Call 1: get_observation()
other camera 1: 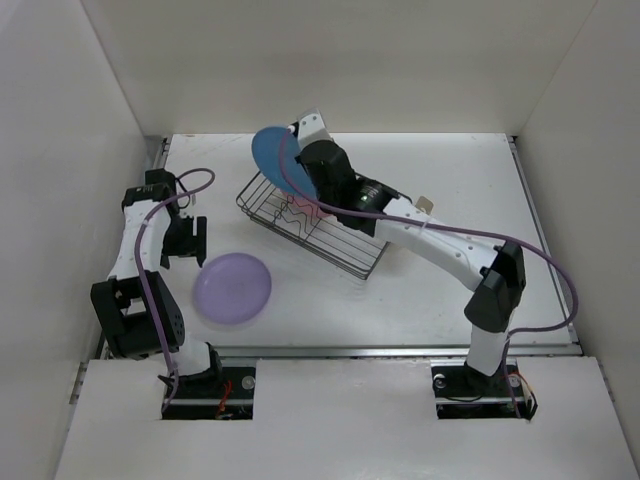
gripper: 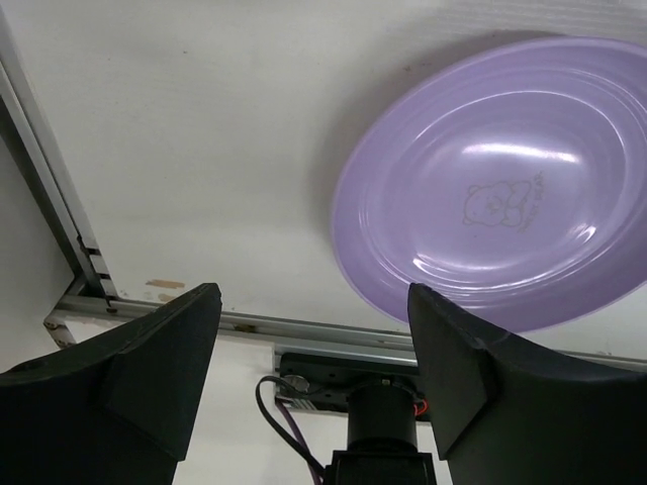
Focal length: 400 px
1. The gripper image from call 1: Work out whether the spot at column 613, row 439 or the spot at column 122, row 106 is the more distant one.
The spot at column 122, row 106 is farther.
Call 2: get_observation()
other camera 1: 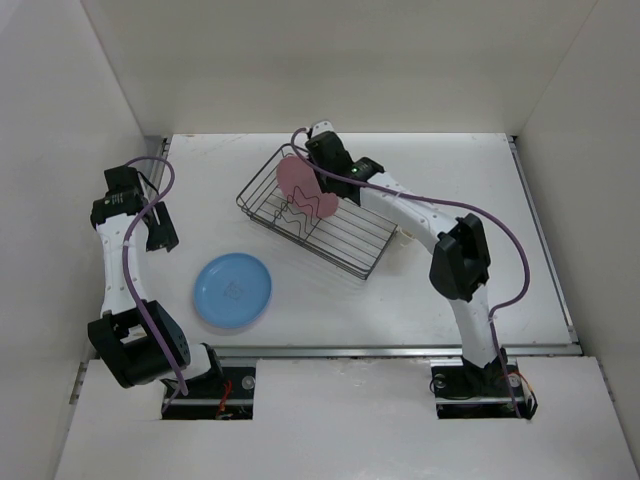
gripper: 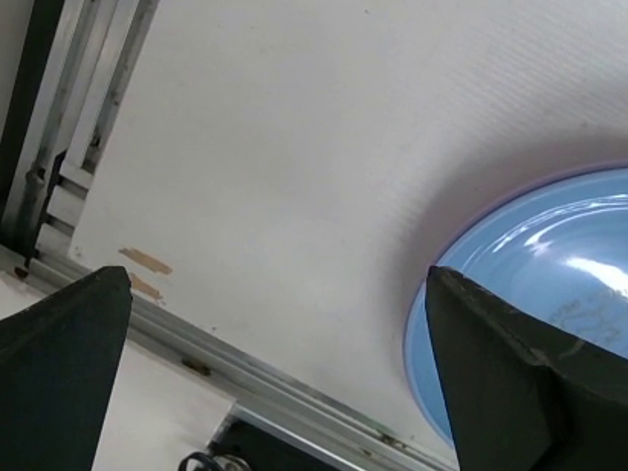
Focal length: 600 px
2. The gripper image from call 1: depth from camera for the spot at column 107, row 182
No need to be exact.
It's 25 centimetres away.
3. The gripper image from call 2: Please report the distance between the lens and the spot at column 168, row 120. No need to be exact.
Roughly 30 centimetres.
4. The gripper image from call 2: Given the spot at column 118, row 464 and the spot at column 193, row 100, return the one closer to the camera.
The closer one is the spot at column 193, row 100.
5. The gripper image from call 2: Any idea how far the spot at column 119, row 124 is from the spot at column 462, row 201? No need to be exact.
The distance is about 18 centimetres.
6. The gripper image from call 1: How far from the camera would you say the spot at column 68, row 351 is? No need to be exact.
8 centimetres.
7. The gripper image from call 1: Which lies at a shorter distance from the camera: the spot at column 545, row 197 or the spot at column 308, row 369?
It's the spot at column 545, row 197.
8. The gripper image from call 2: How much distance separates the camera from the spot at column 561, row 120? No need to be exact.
The camera is 27 centimetres from the spot at column 561, row 120.
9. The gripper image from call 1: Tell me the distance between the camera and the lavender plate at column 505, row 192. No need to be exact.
Its depth is about 23 centimetres.
